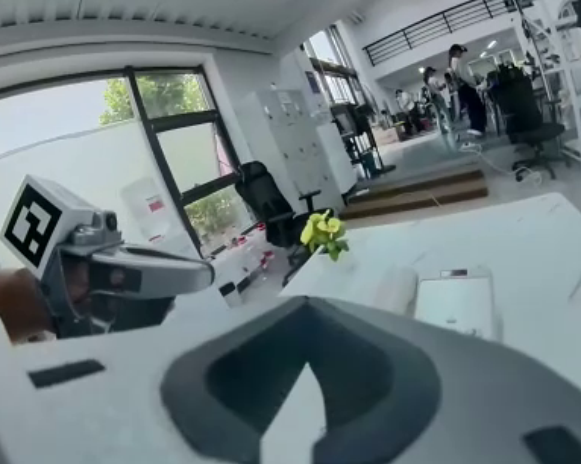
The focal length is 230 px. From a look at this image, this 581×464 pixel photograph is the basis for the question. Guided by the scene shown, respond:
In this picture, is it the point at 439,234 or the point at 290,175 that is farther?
the point at 290,175

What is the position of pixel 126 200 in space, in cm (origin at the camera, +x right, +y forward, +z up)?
(-119.9, 149.8, 18.4)

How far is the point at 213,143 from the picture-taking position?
2.642 metres

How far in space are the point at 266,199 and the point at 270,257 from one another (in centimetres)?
67.0

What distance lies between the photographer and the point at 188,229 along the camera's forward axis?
2.293 meters

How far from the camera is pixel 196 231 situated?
2.460 metres

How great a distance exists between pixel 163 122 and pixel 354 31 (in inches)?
178.70

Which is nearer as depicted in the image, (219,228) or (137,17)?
(137,17)

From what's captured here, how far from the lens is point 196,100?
2419 mm

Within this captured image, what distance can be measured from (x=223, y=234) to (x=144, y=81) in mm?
1965

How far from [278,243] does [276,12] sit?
2880 mm

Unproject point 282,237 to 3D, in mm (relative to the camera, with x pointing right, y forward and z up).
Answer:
(-63, 1892, -45)

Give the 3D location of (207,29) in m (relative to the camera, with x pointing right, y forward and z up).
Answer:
(-1.062, 1.994, 2.319)

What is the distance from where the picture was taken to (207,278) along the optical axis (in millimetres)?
203

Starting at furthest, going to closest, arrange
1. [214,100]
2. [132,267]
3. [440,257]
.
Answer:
[214,100] > [440,257] > [132,267]

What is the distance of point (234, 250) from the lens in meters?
2.272

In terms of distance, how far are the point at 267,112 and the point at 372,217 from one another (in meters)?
1.707

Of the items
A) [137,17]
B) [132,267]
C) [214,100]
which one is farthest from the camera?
[214,100]

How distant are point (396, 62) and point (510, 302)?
5.541 m

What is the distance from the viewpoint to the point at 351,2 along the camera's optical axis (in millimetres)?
1866

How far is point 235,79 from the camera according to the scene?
2437mm

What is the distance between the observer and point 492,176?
2.009m
